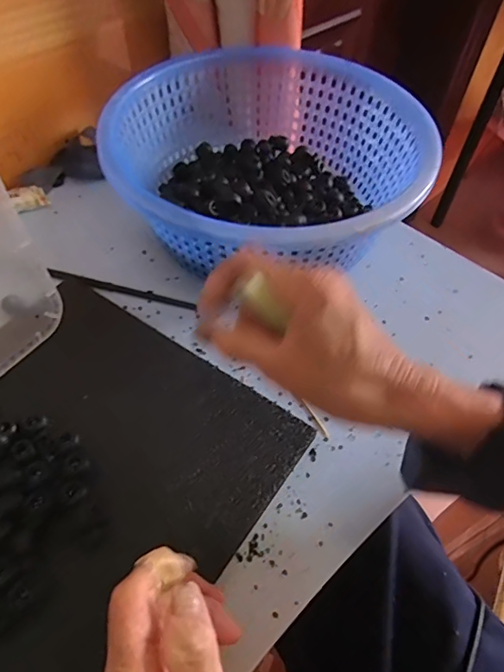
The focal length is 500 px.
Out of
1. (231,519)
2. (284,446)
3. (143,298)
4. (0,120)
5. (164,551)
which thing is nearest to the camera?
(164,551)

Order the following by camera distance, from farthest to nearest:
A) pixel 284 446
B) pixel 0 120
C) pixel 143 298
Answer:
pixel 0 120 > pixel 143 298 > pixel 284 446

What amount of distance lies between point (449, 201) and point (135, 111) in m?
1.50

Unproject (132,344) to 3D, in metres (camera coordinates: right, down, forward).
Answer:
(-0.094, 0.006, 0.392)

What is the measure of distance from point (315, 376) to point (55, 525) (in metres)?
0.18

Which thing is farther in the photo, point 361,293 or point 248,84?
point 248,84

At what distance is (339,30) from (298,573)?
1.22m

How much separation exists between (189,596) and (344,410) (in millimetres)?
112

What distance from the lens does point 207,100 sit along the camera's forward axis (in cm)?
52.1

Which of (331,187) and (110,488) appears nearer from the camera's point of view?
(110,488)

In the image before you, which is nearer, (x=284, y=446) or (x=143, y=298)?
(x=284, y=446)

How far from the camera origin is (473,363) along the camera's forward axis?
40.9cm

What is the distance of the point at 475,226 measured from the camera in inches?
68.63

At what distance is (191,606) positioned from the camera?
222mm

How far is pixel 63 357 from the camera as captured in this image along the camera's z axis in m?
0.38

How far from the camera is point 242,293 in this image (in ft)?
0.88

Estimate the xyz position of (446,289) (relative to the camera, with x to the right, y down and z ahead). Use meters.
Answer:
(0.177, -0.042, 0.452)

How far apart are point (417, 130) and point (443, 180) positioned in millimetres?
1360

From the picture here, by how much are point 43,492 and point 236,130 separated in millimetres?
418

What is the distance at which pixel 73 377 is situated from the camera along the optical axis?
1.192 feet

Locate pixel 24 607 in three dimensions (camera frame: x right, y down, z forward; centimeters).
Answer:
(-12.3, 14.7, 26.9)

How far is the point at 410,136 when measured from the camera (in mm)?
443

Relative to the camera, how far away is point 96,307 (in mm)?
410
